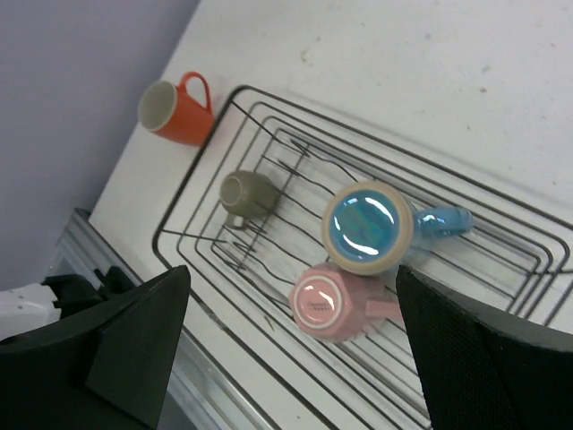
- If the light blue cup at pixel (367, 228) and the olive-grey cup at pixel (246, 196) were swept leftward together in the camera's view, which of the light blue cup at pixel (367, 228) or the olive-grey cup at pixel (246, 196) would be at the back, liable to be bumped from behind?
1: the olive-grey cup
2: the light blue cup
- 2
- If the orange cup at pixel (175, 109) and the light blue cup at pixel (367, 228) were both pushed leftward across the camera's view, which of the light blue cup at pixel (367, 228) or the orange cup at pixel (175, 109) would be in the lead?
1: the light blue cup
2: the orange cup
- 2
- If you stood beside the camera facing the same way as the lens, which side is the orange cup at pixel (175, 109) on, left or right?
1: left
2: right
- 1
